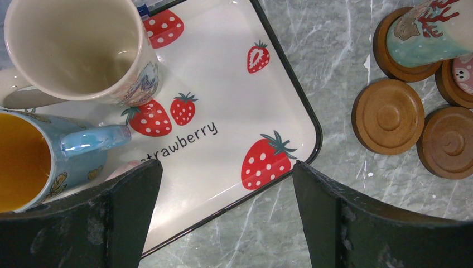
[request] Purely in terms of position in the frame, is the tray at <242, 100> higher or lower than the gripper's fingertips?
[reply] In the frame, the tray at <242, 100> appears higher than the gripper's fingertips.
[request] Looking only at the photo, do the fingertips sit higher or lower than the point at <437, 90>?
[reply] The fingertips are lower in the photo.
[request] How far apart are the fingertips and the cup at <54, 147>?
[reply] About 14.7 cm straight-line.
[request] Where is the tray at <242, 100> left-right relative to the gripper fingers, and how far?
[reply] Probably 1.3 cm to the right.
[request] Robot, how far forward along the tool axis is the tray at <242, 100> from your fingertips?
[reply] 16.1 cm along the approach axis.
